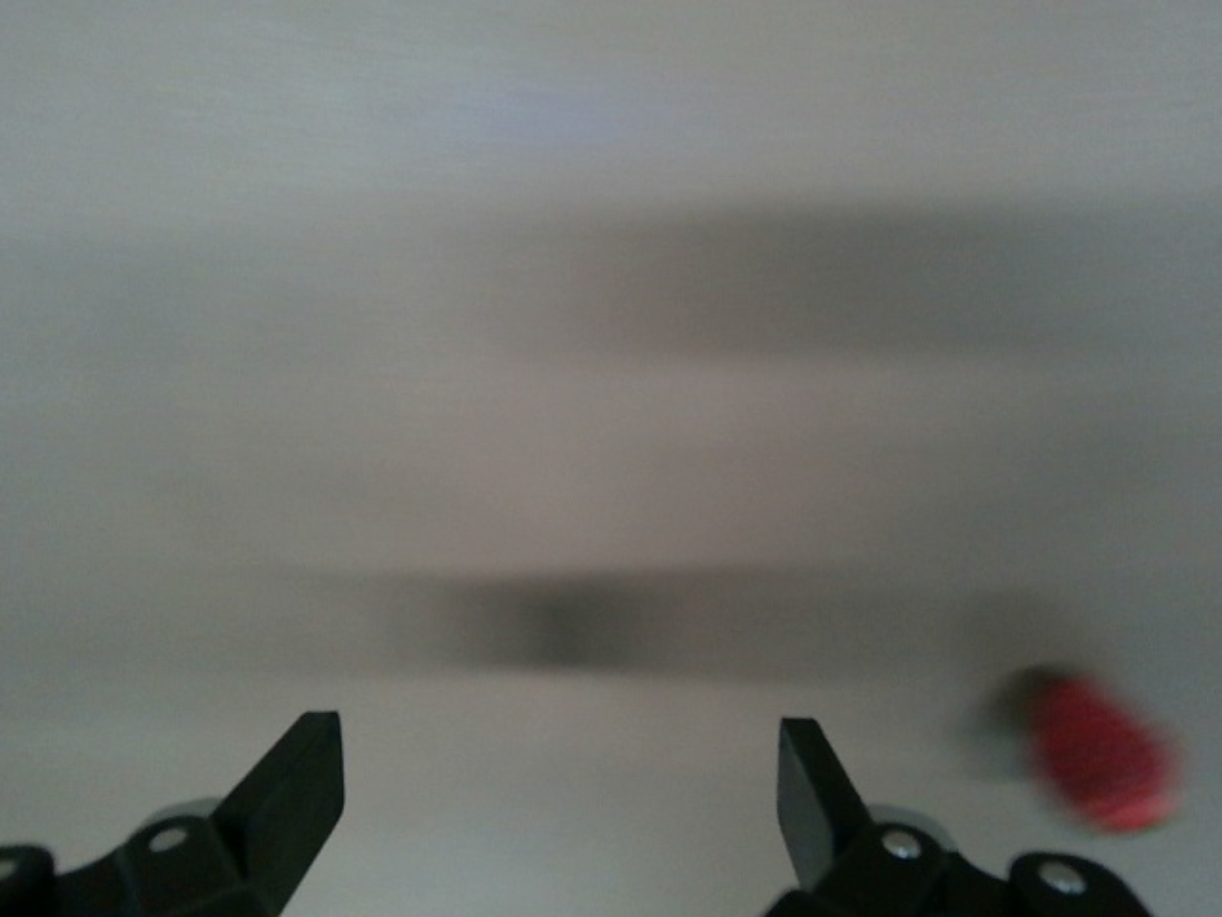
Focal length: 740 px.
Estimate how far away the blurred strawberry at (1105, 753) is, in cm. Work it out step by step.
True size: about 2.6 cm
Opposite edges: (1068, 801), (1135, 717)
Apparent size = sqrt((1135 - 1068)^2 + (801 - 717)^2) = 107 px
Distance from the camera = focal length * true size / apparent size = 740 * 2.6 / 107 = 18.0 cm
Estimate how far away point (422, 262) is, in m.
0.166
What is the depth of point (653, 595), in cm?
19.5
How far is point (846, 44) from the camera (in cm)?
14.4
